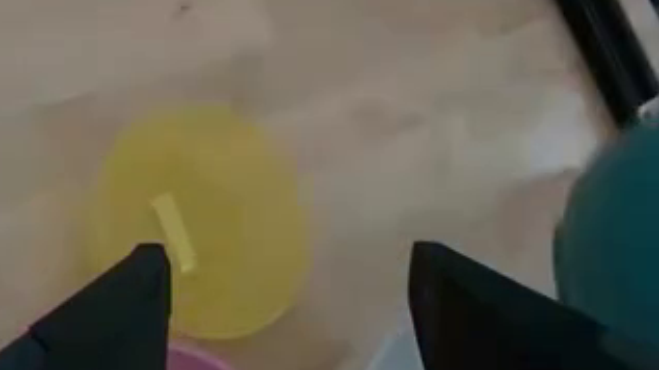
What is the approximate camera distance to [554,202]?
23.08 inches

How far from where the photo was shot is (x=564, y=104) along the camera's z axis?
63.7cm

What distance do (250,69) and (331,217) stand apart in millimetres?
106

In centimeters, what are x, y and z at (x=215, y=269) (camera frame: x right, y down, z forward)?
(-6.4, 4.6, 36.7)

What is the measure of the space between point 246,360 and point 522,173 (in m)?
0.30

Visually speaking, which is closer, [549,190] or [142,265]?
[142,265]

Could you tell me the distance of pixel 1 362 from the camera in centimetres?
6.4

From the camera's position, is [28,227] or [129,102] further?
[129,102]

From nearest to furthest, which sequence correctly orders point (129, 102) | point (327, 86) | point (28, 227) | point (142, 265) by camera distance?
1. point (142, 265)
2. point (28, 227)
3. point (129, 102)
4. point (327, 86)

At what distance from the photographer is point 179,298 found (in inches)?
13.72

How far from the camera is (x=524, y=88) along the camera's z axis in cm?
60.6

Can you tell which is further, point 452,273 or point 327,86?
point 327,86

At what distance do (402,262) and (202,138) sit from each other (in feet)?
0.53

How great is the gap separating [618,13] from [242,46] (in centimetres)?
44.6

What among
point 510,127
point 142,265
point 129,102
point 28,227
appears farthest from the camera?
point 510,127

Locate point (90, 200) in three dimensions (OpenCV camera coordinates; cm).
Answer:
(-12.3, 0.8, 33.3)

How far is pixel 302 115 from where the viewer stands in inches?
17.25

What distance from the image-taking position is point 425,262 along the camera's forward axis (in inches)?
4.03

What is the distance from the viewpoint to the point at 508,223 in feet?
1.78

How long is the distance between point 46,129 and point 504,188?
0.36 metres

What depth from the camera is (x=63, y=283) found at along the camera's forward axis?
12.38 inches

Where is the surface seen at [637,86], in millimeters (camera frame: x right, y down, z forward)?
(294, -97, 693)

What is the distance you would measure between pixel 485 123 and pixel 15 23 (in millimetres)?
367
